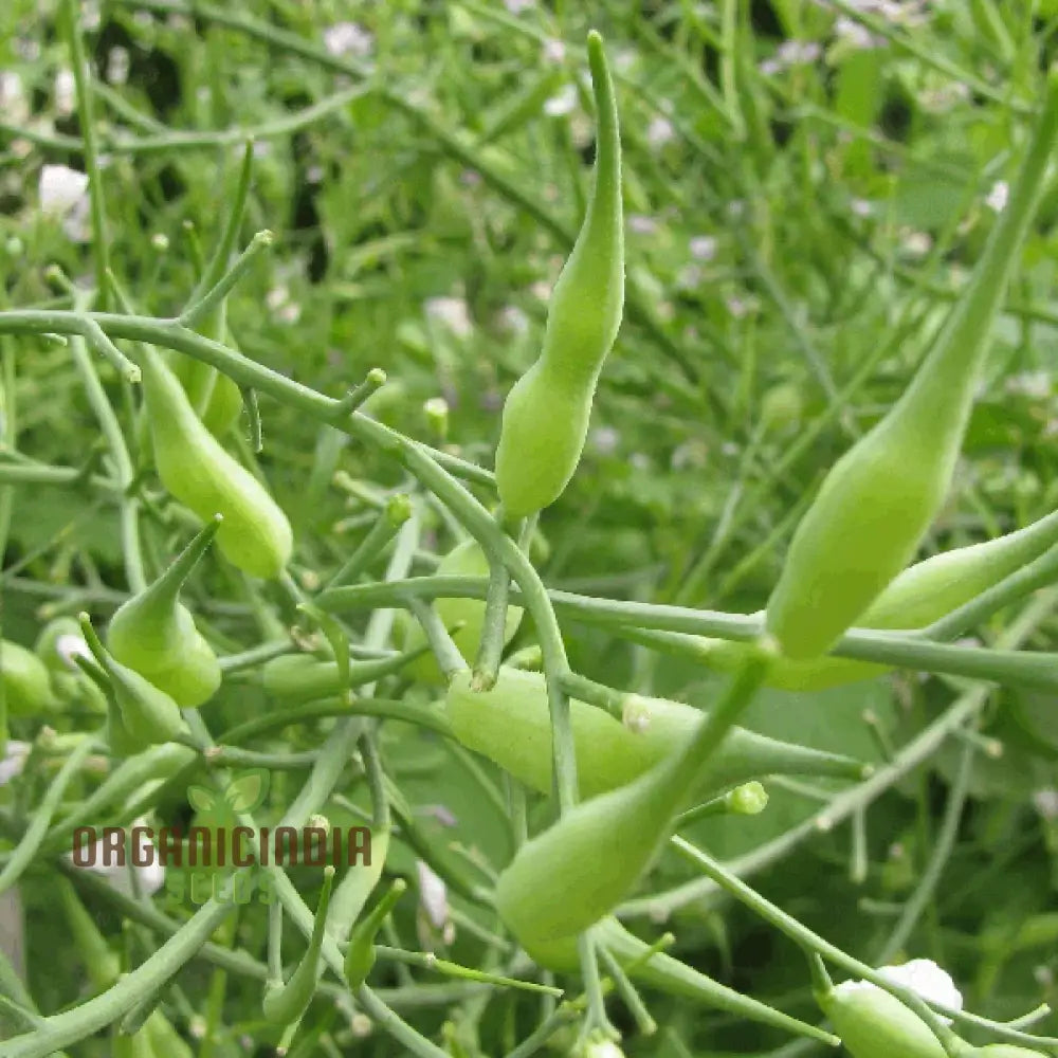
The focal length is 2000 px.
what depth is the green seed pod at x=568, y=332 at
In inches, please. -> That's 6.7 in.
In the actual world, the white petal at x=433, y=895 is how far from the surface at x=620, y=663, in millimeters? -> Looks like 103 mm.
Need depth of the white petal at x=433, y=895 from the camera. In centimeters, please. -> The white petal at x=433, y=895 sits about 24.1 cm away.
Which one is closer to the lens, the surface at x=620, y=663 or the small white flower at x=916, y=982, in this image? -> Pretty sure it's the small white flower at x=916, y=982.
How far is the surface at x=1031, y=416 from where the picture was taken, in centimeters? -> I'd say 33.9 cm.
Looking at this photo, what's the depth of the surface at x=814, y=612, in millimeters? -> Approximately 146 mm.
